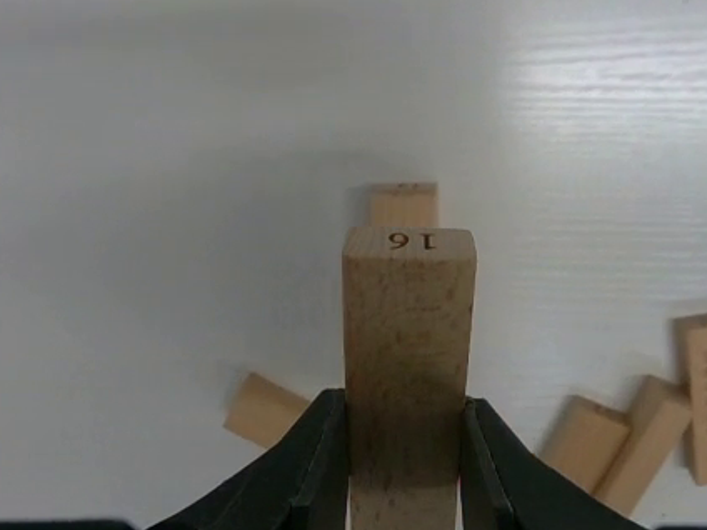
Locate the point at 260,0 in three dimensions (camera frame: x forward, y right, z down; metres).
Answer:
(0.260, -0.034, -0.100)

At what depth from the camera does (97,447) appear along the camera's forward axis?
0.328 m

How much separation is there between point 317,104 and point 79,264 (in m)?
0.130

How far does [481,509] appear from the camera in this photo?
9.0 cm

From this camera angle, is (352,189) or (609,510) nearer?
(609,510)

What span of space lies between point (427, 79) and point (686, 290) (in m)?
0.136

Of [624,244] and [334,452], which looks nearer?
[334,452]

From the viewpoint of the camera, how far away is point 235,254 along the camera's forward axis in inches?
11.39

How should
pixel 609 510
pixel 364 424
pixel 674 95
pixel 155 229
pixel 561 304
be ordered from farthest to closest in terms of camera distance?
pixel 155 229 → pixel 561 304 → pixel 674 95 → pixel 364 424 → pixel 609 510

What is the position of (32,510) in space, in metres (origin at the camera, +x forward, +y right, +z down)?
(0.346, -0.167, 0.128)

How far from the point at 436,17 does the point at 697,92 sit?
0.337ft

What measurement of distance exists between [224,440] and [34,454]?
0.330 feet

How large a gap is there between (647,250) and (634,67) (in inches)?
2.82

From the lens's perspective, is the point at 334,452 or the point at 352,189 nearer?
the point at 334,452

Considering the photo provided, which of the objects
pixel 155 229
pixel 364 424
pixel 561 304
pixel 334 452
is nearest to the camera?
pixel 334 452

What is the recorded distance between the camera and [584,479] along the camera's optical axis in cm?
27.4

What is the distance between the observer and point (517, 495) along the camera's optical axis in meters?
0.082

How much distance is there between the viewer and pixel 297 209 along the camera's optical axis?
0.916ft

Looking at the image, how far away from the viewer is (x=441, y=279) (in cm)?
11.8

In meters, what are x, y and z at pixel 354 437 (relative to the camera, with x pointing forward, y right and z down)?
(0.136, 0.000, 0.036)

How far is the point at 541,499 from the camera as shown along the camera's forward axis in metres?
0.081

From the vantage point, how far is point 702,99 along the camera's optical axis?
24.1 centimetres

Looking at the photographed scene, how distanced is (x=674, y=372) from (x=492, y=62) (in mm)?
151
